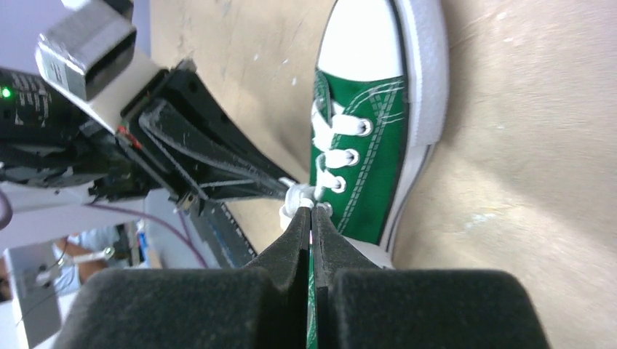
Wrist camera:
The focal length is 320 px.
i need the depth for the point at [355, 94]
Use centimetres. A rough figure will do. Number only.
17
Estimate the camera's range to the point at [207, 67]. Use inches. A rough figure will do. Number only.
17
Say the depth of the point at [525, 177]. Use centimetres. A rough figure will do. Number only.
15
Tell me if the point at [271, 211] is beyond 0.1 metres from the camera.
yep
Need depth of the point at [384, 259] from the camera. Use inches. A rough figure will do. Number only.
7
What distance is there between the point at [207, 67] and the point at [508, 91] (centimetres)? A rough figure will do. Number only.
38
